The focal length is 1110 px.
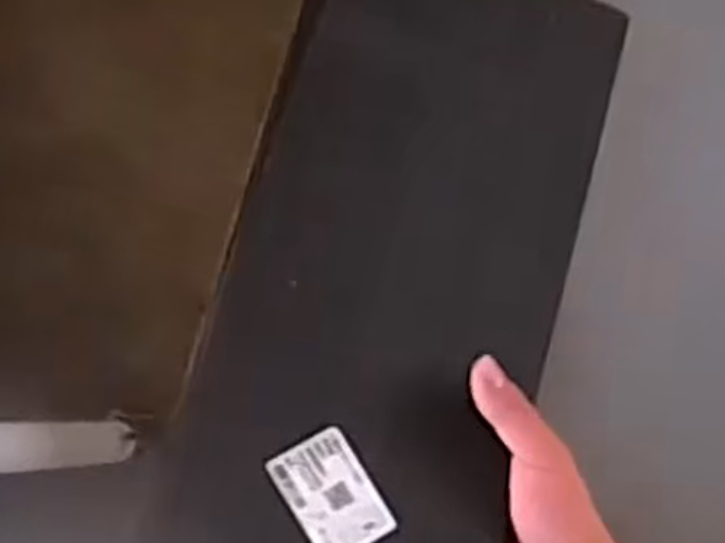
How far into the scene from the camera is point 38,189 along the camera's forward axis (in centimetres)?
156.1

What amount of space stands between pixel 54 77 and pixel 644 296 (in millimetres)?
810

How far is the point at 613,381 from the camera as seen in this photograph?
4.652 ft

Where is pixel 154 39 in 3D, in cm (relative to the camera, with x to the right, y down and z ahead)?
(-25.6, -29.9, 157.1)

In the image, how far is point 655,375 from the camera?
1373 millimetres

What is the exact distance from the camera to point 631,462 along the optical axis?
1385 millimetres

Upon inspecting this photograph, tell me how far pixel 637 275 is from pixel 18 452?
756 mm

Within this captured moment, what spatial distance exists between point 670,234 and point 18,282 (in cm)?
84.4

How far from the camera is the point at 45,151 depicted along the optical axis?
1565 mm

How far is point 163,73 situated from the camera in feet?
5.17

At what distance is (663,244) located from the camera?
138.9 centimetres

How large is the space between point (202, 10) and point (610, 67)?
0.97m

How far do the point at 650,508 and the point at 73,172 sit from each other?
86.8cm

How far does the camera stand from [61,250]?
156.7 cm

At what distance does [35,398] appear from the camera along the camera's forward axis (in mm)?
1555

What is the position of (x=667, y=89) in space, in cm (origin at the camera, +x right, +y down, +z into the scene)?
(39.4, -23.5, 140.0)

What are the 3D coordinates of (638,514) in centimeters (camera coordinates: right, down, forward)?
(35.3, 31.0, 136.2)
